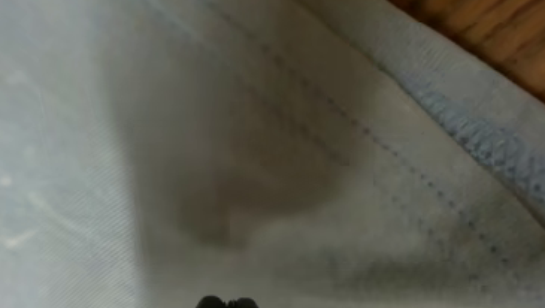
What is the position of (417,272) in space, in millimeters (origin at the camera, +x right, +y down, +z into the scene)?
(33, 27, 114)

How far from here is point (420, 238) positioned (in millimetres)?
110

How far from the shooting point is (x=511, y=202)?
0.343 feet

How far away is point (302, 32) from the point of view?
92 mm

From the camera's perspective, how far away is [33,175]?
4.39 inches

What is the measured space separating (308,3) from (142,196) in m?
0.057

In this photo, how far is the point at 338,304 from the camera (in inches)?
4.73

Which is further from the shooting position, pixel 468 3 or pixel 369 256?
pixel 369 256

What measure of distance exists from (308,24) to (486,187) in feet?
0.163

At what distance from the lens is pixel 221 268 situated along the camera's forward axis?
0.119 metres

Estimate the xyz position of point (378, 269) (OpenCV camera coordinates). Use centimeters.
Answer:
(2.4, 2.7, 11.5)

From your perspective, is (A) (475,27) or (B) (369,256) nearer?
(A) (475,27)

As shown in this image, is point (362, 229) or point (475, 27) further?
point (362, 229)

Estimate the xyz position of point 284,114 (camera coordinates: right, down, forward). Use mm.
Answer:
(2, -8, 100)

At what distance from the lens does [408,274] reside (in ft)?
0.376

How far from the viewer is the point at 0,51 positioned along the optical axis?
9.8 cm

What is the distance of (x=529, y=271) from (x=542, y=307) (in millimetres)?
11

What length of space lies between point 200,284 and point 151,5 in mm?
69

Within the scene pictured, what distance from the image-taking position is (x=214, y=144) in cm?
10.4
